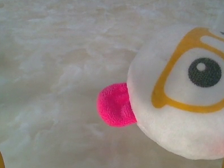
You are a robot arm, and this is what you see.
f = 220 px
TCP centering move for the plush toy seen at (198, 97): Right: 5.2 cm and up: 0.2 cm
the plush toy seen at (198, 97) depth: 13.7 cm
